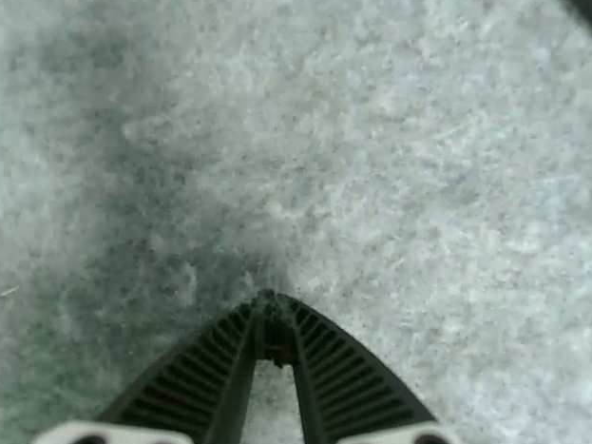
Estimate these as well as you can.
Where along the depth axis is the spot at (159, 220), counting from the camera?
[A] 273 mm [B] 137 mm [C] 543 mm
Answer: B
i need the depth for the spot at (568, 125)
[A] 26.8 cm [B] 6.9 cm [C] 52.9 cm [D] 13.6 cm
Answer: D
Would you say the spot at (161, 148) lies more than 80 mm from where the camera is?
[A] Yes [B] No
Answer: A
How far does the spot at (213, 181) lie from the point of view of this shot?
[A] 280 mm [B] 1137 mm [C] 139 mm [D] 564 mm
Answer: C
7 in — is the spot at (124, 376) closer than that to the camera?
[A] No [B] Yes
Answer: B
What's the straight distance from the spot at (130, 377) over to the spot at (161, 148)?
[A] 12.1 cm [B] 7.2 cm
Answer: B
